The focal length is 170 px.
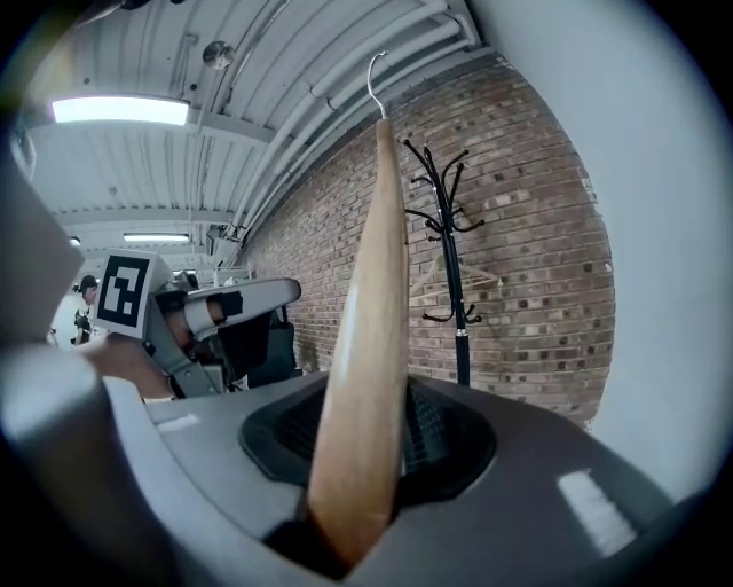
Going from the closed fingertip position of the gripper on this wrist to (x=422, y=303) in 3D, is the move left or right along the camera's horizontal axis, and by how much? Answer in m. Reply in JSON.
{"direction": "right", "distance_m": 0.279}

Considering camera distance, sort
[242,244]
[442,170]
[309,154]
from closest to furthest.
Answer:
[442,170], [309,154], [242,244]

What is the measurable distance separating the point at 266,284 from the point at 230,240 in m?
3.737

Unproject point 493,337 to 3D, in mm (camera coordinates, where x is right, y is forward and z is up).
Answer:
(555, 677, -203)

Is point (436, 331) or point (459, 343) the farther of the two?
point (436, 331)

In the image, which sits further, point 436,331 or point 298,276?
point 298,276

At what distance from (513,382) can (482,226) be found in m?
0.730

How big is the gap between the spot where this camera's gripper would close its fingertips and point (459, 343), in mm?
579

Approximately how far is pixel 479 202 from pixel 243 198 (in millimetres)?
2325

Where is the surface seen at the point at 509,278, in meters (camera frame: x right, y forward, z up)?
(0.583, 0.614, 0.062)

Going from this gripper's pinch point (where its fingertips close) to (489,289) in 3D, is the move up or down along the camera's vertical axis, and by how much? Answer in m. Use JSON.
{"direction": "up", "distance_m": 0.067}

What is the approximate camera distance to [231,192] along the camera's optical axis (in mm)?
1870

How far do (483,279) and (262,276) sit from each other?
2.813m

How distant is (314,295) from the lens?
1521mm

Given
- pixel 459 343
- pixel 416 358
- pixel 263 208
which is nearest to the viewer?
pixel 459 343

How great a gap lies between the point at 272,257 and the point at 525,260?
2.539m

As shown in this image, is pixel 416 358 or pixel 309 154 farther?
pixel 309 154

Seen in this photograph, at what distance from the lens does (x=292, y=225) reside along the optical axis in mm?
1687

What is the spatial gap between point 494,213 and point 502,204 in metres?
0.054

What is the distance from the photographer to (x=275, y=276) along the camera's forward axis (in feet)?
6.870

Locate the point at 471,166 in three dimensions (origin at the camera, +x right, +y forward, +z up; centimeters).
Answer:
(47.0, 63.4, 58.6)

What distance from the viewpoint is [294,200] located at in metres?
1.628

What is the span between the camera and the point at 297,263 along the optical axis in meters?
1.676

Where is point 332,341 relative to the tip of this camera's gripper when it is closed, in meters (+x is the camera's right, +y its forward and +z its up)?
(-0.312, 1.319, -0.358)

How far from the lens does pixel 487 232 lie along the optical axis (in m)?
0.648

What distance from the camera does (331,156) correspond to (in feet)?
3.978

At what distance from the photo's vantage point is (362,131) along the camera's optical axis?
98.9 centimetres
